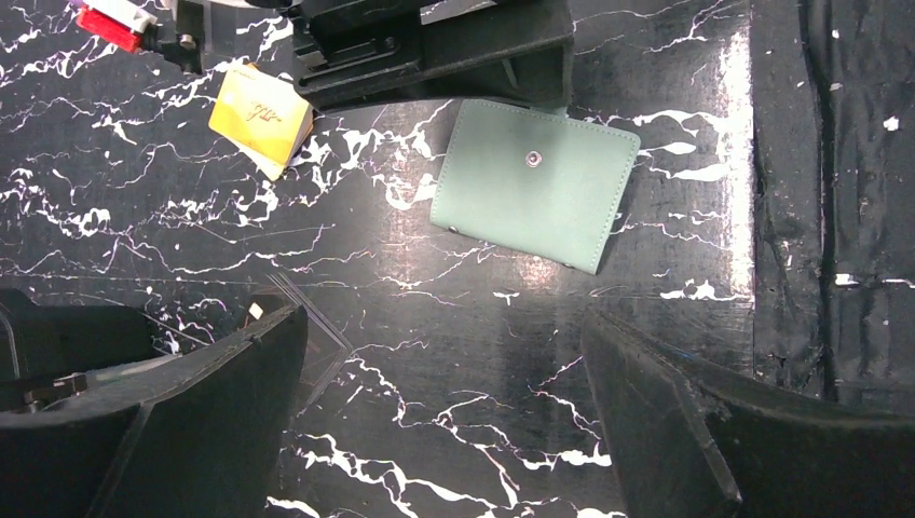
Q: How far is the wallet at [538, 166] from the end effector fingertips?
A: Around 143 mm to the wallet at [538, 166].
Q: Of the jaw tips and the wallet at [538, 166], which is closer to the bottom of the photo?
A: The jaw tips are nearer the bottom of the photo than the wallet at [538, 166].
